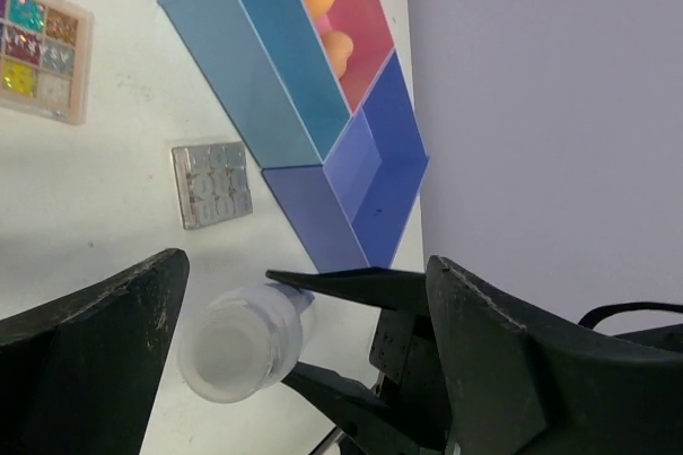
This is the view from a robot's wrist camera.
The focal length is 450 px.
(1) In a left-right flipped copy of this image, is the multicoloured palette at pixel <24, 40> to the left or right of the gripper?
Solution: right
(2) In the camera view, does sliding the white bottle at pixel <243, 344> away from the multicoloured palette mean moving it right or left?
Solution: right
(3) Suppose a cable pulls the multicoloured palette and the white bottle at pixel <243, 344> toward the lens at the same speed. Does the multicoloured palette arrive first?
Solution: no
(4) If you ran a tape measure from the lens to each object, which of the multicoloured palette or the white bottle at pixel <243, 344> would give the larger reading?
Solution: the multicoloured palette
